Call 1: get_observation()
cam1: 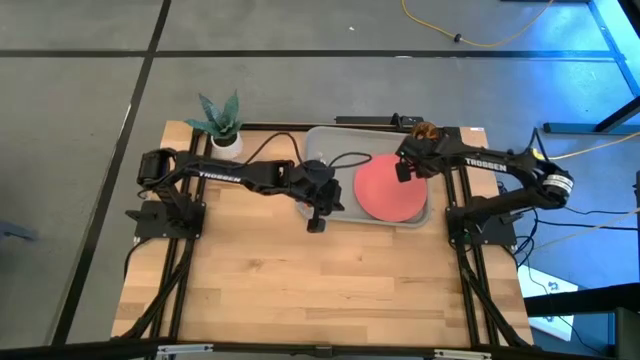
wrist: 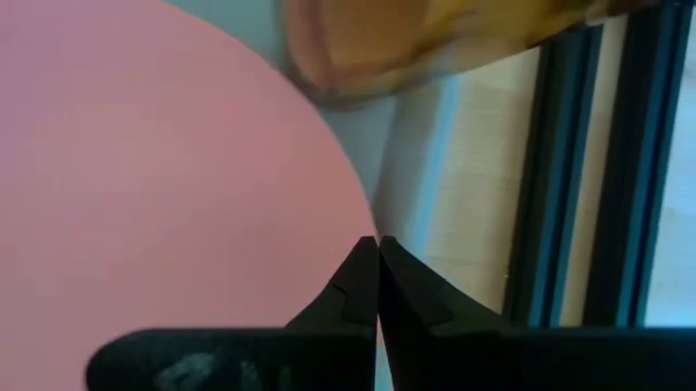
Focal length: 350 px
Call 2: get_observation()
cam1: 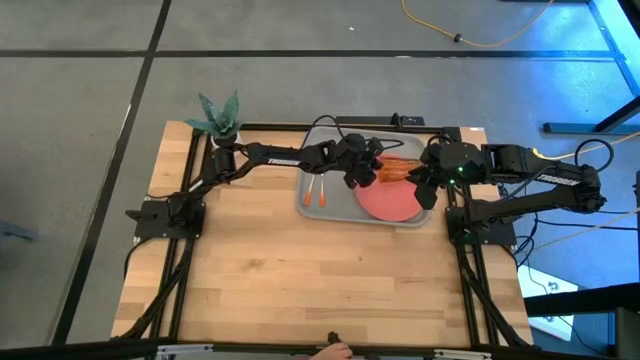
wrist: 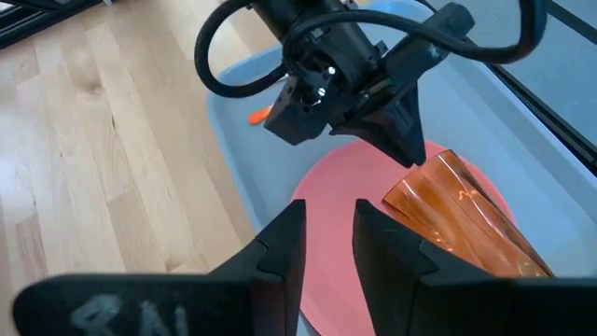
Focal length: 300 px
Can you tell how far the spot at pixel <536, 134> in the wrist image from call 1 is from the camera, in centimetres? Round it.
approximately 19 centimeters
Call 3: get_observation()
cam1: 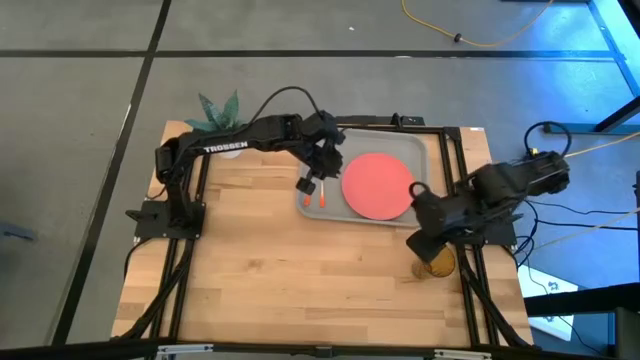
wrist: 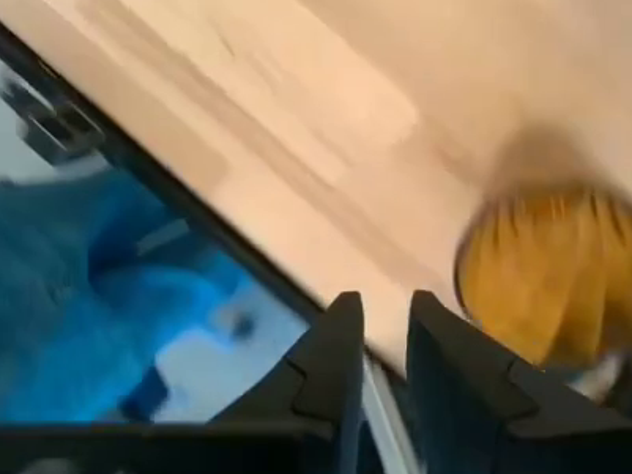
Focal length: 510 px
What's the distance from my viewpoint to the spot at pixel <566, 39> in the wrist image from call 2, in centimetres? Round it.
approximately 43 centimeters
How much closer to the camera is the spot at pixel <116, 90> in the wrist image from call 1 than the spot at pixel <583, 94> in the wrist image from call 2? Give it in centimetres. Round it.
25 centimeters
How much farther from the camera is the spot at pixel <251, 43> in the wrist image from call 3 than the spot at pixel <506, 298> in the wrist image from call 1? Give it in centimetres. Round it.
19 centimeters
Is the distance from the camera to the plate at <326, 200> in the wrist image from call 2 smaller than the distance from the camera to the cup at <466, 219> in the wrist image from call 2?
no
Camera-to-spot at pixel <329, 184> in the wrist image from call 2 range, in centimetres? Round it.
approximately 37 centimeters
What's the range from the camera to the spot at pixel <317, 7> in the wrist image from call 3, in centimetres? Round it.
approximately 35 centimeters
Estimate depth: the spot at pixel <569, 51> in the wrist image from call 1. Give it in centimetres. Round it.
approximately 18 centimeters
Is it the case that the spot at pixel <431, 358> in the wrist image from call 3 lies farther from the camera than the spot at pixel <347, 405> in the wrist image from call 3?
yes
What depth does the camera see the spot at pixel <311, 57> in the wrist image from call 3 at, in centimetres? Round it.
approximately 37 centimeters
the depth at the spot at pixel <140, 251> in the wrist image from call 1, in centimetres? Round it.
approximately 15 centimeters
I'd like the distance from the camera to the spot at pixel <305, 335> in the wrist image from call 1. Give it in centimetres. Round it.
approximately 3 centimeters
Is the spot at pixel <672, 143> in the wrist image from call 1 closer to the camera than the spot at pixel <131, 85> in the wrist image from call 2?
yes
